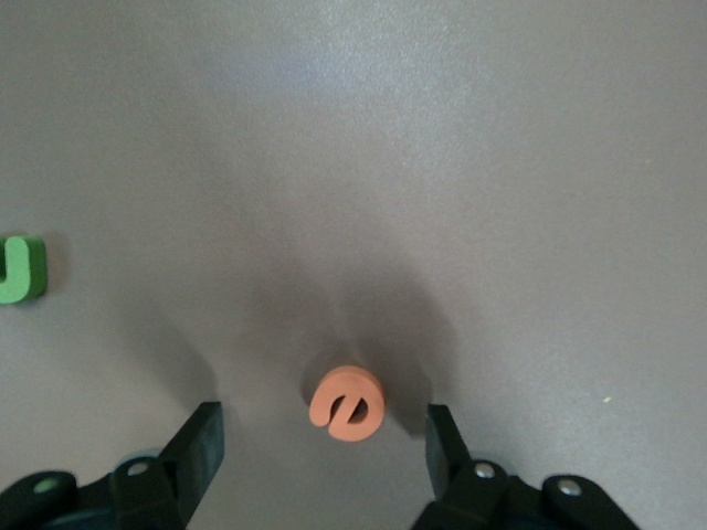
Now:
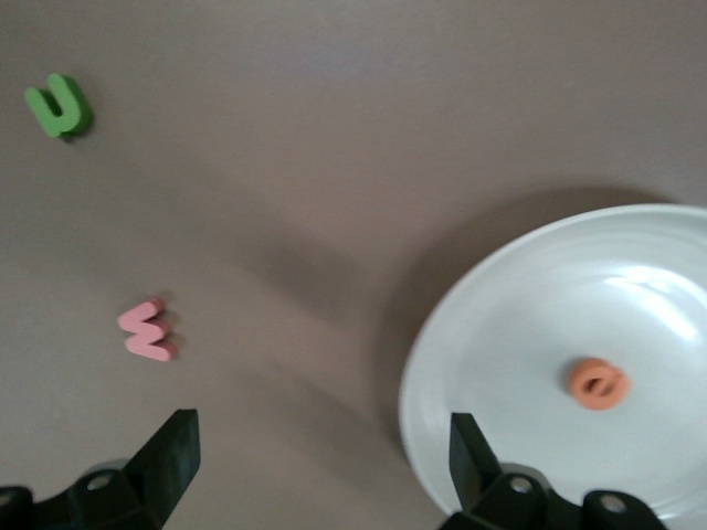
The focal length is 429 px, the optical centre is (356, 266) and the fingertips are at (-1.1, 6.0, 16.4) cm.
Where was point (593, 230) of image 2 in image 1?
out of view
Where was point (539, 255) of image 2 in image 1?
out of view
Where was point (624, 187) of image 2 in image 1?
out of view
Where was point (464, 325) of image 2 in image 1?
out of view
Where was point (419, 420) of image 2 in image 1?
out of view
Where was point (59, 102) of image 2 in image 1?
[10, 264]
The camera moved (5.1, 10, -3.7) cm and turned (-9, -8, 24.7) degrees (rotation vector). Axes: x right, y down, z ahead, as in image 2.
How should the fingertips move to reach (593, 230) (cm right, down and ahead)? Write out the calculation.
Same point in image 1: out of view, so can't triangulate
Estimated depth ≈ 18.7 cm
Right of the camera ≈ 10.5 cm
Down from the camera ≈ -1.6 cm
Offset = (right, down, depth) - fingertips = (10.5, -1.6, 18.7) - (-1.1, 6.0, 16.4) = (11.6, -7.6, 2.3) cm
Between the fingers? no
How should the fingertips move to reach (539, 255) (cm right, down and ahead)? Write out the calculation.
Same point in image 1: out of view, so can't triangulate
Estimated depth ≈ 19.7 cm
Right of the camera = (x - centre x) × depth / focal length = (539 - 356) × 19.7 / 429 = 8.4 cm
Down from the camera = (y - centre y) × depth / focal length = (255 - 266) × 19.7 / 429 = -0.5 cm
Offset = (right, down, depth) - fingertips = (8.4, -0.5, 19.7) - (-1.1, 6.0, 16.4) = (9.5, -6.5, 3.3) cm
Between the fingers? no
